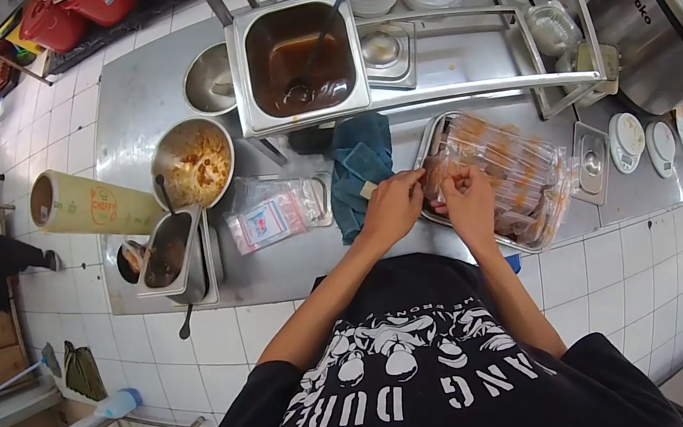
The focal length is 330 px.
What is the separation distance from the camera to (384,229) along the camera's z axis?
1.499 ft

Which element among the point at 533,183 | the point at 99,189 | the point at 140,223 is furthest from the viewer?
the point at 140,223

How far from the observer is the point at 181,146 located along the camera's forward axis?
64.5 cm

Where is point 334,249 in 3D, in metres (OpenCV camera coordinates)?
(-0.014, 0.068, 0.635)

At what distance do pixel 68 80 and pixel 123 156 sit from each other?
7.076 ft

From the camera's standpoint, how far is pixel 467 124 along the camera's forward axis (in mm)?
552

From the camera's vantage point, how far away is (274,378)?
35.6 centimetres

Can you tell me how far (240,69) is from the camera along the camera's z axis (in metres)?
0.40

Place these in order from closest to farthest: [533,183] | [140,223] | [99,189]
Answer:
[99,189] < [533,183] < [140,223]

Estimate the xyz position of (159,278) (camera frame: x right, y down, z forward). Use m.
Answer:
(-0.340, 0.121, 0.540)

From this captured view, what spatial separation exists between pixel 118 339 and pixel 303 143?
179.8 cm

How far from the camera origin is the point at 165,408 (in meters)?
1.48

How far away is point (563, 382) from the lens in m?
0.20

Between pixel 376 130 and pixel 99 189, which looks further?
pixel 376 130

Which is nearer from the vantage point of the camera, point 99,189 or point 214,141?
point 99,189

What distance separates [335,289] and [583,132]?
660mm

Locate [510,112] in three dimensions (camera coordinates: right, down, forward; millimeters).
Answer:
(388, -231, 665)

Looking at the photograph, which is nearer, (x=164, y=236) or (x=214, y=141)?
(x=164, y=236)

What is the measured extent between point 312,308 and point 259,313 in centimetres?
124.0

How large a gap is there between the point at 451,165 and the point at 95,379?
8.005ft

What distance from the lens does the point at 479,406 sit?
20.1cm

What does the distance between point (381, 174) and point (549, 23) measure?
58.2cm

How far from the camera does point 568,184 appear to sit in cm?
51.2
